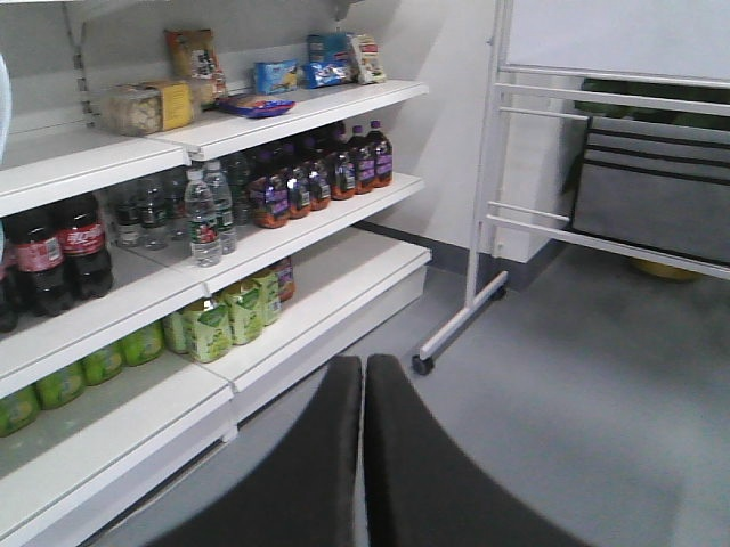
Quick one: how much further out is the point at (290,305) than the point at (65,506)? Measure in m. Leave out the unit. 0.59
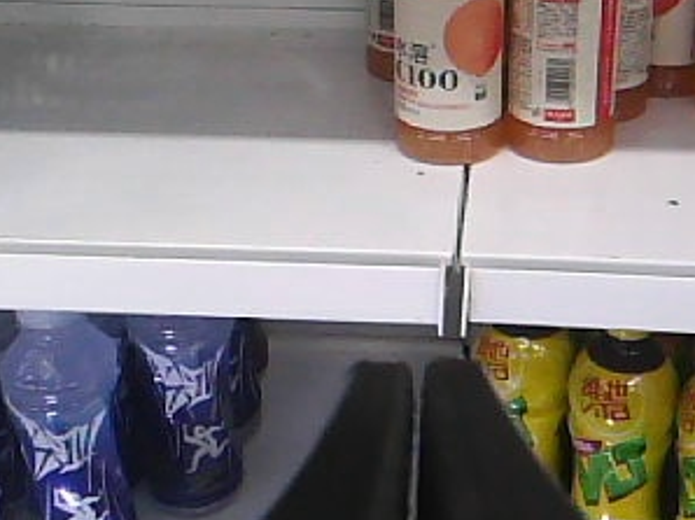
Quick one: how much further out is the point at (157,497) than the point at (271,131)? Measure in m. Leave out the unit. 0.14
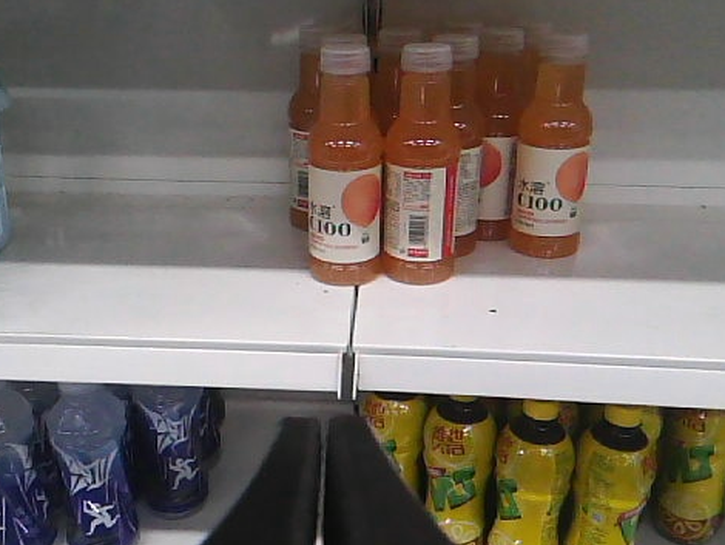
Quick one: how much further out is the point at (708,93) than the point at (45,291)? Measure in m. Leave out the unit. 0.17
